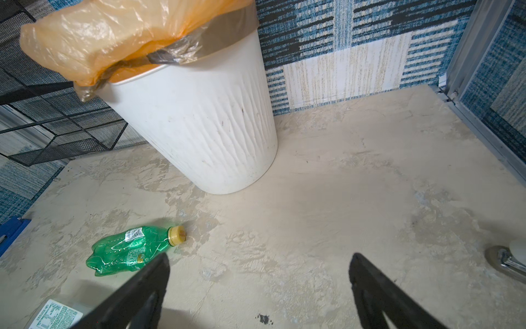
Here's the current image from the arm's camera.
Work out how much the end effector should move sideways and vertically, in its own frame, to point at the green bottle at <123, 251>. left: 23.4 cm / down: 18.7 cm
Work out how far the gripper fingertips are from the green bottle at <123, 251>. 34.0 cm
